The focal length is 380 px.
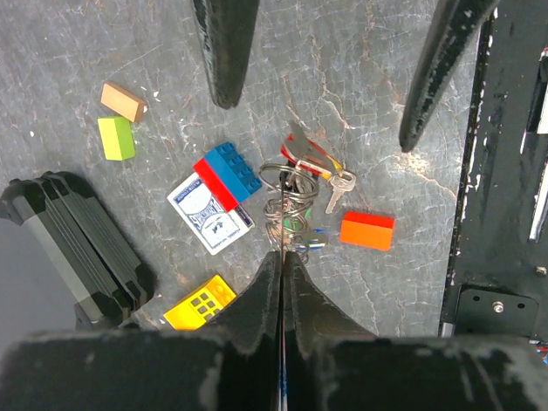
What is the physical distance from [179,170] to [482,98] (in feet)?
1.085

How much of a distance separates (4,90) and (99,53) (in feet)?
0.594

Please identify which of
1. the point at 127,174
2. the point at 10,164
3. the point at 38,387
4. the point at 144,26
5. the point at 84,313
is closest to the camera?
the point at 38,387

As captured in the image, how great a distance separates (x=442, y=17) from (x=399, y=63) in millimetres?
266

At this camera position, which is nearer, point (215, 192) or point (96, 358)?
point (96, 358)

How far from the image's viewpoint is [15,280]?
0.488 metres

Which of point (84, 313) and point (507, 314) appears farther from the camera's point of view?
point (84, 313)

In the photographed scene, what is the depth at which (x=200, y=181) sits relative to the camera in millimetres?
432

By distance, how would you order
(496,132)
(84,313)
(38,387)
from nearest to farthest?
(38,387)
(496,132)
(84,313)

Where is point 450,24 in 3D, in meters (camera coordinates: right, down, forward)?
(0.041, -0.042, 0.085)

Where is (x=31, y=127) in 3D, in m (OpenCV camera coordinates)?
(-0.333, -0.107, 0.529)

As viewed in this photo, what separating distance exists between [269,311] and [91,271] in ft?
1.430

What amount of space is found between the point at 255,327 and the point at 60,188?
1.601 feet

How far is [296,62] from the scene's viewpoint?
0.365m

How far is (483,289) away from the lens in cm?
37.1

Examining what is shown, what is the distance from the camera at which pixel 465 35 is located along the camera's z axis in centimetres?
8.6

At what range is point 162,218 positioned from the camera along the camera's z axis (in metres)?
0.497

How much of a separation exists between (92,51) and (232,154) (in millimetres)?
213

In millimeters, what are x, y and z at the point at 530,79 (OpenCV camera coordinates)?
(210, -103, 299)

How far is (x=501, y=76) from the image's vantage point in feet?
1.002

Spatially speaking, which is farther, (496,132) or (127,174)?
(127,174)

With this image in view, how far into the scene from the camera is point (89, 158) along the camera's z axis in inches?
20.04

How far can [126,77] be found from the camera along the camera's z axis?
442 millimetres
